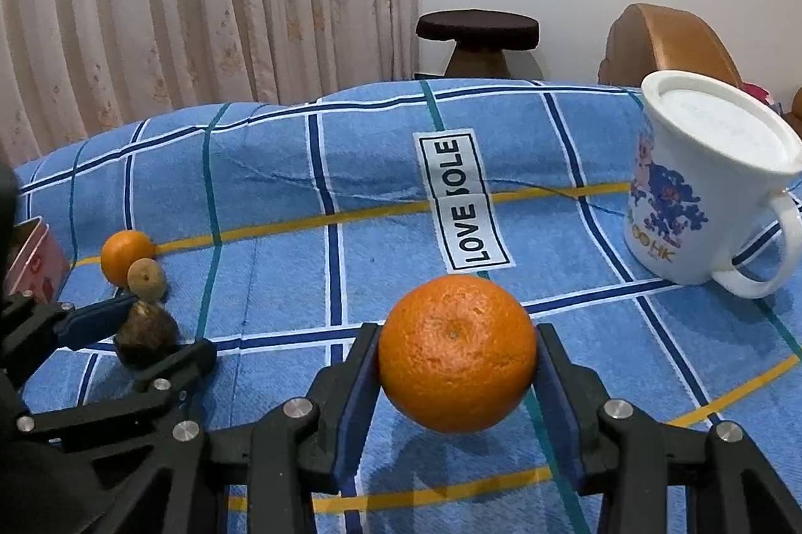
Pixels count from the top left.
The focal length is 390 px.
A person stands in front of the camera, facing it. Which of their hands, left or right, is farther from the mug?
right
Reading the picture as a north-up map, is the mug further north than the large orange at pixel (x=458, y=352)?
yes
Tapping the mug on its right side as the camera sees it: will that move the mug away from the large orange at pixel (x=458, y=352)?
no
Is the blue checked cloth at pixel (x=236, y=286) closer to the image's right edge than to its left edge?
no
